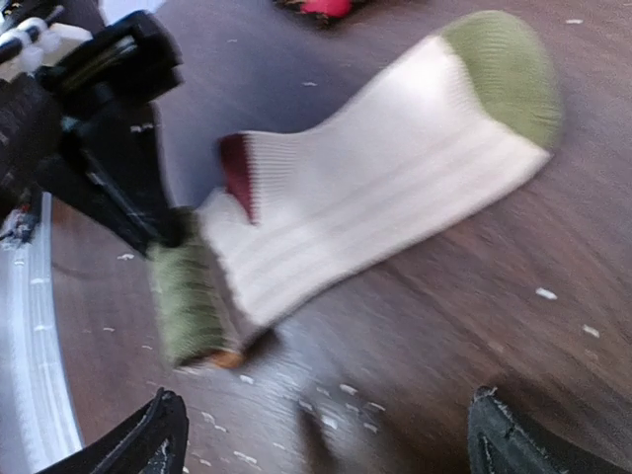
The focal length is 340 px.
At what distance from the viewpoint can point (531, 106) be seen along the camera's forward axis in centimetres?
11.6

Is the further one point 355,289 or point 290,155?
point 290,155

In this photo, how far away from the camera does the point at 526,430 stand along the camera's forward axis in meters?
0.060

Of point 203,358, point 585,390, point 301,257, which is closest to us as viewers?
point 585,390

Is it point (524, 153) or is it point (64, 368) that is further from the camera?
point (64, 368)

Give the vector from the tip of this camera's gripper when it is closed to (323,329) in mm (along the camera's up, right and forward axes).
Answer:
(17, -1, 38)

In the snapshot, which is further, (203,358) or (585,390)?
(203,358)

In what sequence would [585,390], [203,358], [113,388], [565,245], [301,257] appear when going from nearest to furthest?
1. [585,390]
2. [565,245]
3. [203,358]
4. [301,257]
5. [113,388]

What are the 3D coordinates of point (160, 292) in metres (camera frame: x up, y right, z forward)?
(-0.025, -0.070, 0.134)

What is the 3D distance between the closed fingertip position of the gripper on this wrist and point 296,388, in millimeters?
36

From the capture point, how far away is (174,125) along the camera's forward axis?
0.792 ft

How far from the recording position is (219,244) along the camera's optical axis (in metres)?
0.162

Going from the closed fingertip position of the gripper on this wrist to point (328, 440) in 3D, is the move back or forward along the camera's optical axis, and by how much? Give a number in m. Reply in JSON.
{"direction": "forward", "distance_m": 0.020}

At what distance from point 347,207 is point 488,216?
0.058 meters

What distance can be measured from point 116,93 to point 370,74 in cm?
13.0

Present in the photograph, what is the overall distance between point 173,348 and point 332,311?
0.214 ft

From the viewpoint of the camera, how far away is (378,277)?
5.05 inches

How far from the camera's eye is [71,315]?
8.74 inches

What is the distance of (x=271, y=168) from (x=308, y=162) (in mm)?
18

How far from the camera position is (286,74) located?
7.92 inches

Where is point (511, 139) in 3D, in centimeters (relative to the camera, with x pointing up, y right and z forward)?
(4.0, 8.0, 12.2)

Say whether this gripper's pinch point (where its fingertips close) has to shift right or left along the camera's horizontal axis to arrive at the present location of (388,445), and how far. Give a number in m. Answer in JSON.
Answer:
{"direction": "right", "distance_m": 0.023}

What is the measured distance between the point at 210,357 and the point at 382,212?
91 millimetres

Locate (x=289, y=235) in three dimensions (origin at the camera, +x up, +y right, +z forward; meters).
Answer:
(0.000, -0.014, 0.146)

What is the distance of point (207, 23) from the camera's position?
1.011 feet

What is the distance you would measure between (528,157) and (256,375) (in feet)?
0.484

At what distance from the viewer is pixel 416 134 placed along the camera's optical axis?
137 mm
